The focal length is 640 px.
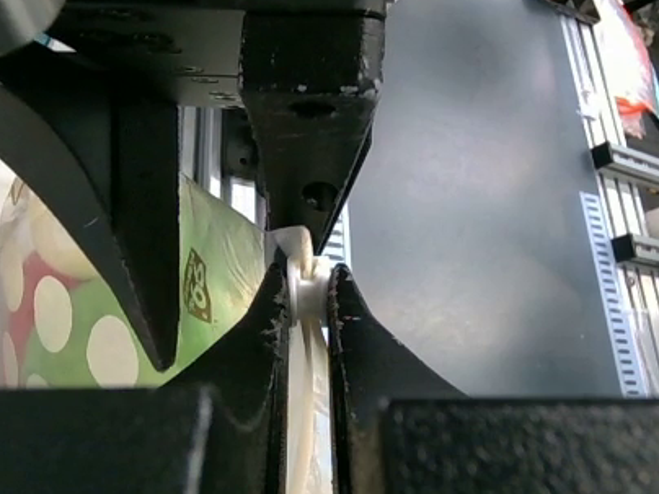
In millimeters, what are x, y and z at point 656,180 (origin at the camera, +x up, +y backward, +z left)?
(87, -825, -424)

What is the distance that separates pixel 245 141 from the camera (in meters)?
0.509

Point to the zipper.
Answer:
[309,297]

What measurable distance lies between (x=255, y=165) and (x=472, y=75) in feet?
1.061

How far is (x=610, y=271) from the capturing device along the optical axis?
2.427ft

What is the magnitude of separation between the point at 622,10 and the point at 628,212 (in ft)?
1.862

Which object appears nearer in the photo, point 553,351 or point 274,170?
point 274,170

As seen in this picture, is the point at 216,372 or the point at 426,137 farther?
the point at 426,137

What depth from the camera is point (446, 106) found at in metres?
0.673

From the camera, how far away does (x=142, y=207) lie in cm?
16.1

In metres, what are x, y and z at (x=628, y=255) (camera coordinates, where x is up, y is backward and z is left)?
(-0.009, -0.741, -0.346)

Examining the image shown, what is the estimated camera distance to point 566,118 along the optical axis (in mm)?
794

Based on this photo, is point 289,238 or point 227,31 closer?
point 227,31

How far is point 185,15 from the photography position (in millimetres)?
98

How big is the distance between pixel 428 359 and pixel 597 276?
11.13 inches

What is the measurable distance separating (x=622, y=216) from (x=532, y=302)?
0.752 feet

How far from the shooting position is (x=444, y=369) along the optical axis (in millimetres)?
561

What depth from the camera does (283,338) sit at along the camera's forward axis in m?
0.101
